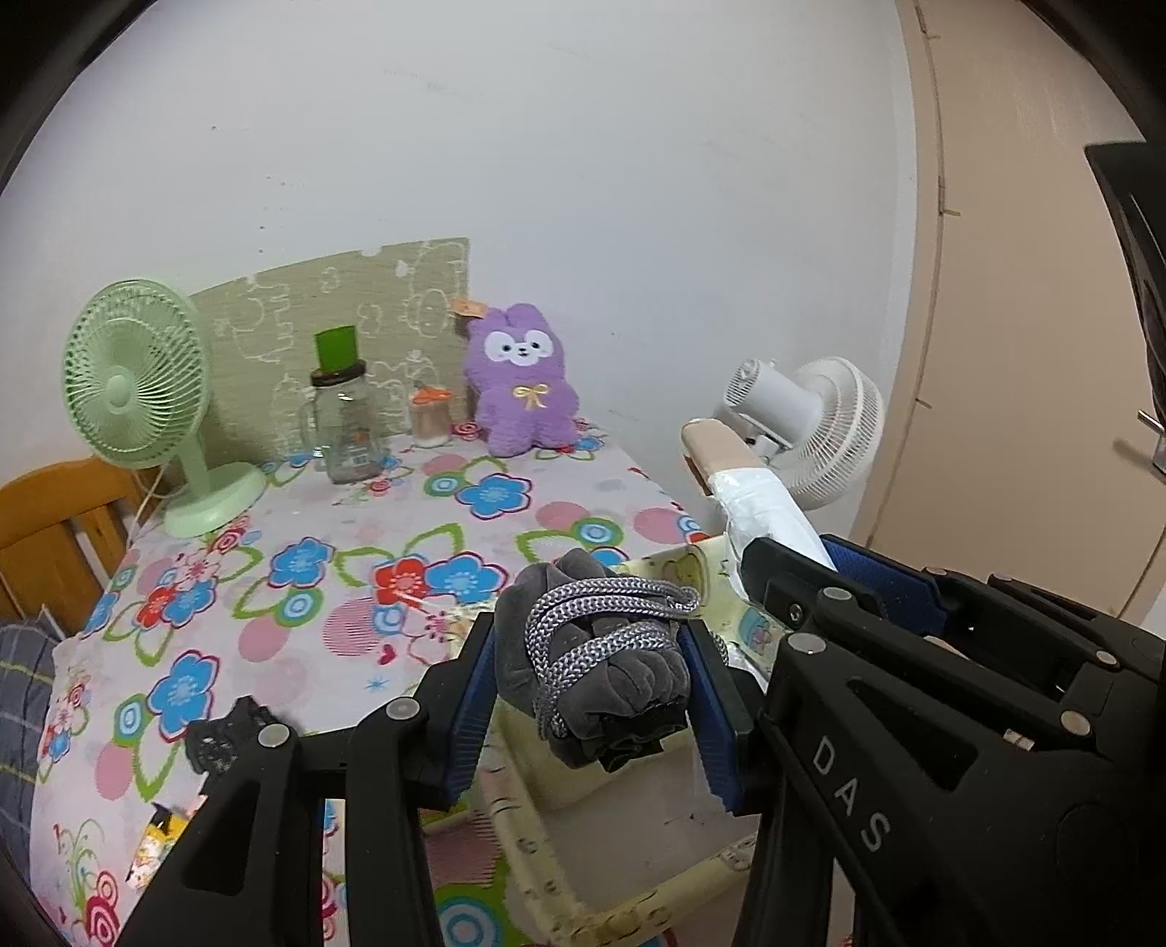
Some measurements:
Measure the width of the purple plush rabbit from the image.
It measures about 11.9 centimeters.
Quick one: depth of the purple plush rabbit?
54.9 centimeters from the camera.
